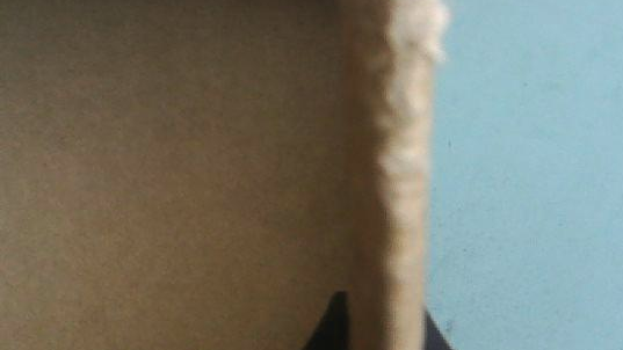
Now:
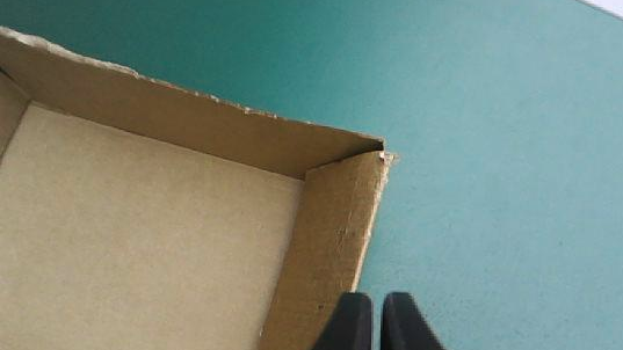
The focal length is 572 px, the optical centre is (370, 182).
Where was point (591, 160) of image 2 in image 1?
[473, 69]
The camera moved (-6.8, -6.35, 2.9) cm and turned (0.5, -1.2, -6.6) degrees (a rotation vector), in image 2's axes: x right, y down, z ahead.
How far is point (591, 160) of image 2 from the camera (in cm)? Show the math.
In image 1: (473, 69)
Lens distortion: small
Corrected for the turn = (473, 69) rotated by (-0.5, 1.2, 6.6) degrees = (497, 87)
Parallax in x = 497 - 591 = -94 px
Pixels from centre = 497 - 370 = 127 px
Depth = (focal length * move right - pixels from centre * move ahead) / parallax = (572 * (-6.8) - 127 * 2.9) / (-94) = (-3889.6 - 368.3) / (-94) = -4257.9 / (-94) = 45.3 cm
